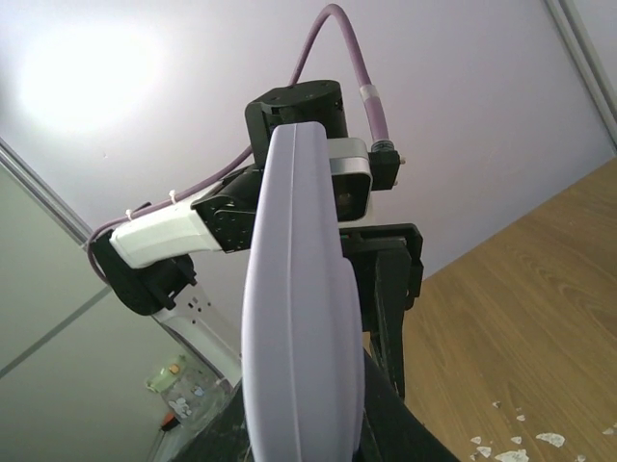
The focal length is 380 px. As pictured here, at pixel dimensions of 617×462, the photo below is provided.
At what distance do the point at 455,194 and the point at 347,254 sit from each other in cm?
65.8

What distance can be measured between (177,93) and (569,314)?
75.7 centimetres

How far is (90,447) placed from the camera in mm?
1061

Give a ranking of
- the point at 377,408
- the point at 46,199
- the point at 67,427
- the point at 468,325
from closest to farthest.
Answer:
the point at 377,408 → the point at 468,325 → the point at 46,199 → the point at 67,427

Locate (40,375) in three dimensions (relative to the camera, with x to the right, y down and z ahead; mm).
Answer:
(-716, 381, 990)

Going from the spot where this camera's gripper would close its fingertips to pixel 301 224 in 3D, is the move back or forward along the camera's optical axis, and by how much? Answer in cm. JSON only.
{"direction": "back", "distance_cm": 2.7}

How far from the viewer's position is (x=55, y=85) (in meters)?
0.73

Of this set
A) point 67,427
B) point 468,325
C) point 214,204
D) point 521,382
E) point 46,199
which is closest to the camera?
point 214,204

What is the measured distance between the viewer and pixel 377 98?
0.22m

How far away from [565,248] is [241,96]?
0.64 meters

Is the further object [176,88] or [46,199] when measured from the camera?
[46,199]

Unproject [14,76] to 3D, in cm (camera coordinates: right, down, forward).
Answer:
(-57.5, -30.4, 72.7)

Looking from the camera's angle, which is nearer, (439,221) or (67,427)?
(439,221)

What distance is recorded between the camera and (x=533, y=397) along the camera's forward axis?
44.6cm

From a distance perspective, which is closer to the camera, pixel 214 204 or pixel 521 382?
pixel 214 204

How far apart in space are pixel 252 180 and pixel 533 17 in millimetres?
684

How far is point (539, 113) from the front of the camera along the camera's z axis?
743mm

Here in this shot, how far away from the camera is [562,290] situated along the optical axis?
544mm

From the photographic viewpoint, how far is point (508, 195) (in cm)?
79.5

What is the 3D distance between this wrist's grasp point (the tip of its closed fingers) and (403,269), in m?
0.12

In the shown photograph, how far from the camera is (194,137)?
2.505 ft

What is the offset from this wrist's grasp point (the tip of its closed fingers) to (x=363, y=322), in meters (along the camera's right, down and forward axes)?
(0.035, 0.026, 0.152)

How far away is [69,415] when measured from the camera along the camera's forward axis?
1.03 meters

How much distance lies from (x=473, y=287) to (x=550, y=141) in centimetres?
35.5

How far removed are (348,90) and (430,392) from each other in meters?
0.55

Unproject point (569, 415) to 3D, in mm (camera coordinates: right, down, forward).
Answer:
(282, 199, 406)

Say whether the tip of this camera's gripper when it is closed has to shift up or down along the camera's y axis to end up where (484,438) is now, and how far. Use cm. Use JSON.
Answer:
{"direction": "down", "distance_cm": 21.3}
